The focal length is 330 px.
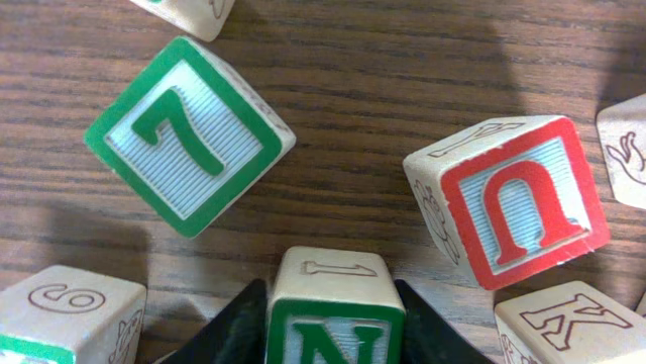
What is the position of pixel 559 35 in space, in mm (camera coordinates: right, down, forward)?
(66, -41, 91)

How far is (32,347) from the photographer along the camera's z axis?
72 mm

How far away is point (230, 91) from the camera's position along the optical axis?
63 mm

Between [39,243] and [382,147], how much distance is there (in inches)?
4.25

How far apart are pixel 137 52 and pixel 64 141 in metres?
0.034

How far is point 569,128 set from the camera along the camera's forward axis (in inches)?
2.59

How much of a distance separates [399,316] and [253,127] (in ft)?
0.165

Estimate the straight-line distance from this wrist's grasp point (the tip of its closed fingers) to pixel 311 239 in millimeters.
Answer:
17

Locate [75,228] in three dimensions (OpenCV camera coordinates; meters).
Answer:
(-0.076, 0.014, 0.099)

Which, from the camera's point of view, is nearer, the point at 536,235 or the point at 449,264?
the point at 536,235

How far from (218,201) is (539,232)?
0.068 meters

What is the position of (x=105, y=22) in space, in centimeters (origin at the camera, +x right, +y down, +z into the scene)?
(-6.1, -4.4, 8.9)

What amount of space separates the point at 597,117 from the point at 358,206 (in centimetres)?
7.4

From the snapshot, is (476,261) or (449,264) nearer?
(476,261)

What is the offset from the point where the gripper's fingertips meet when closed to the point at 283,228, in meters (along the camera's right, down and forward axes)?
(-0.012, -0.020, 0.004)

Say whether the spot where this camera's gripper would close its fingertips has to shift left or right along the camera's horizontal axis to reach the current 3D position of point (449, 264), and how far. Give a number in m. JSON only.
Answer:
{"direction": "right", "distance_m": 0.040}

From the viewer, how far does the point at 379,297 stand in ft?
0.240

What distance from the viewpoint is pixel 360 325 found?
0.070 meters

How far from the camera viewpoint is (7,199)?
3.82 inches

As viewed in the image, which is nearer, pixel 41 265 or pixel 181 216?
pixel 181 216

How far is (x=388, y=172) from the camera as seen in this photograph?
9.7 centimetres

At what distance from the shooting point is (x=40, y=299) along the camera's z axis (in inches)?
3.28

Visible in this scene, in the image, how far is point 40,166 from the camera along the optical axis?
0.314 feet

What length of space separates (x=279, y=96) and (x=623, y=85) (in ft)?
0.325
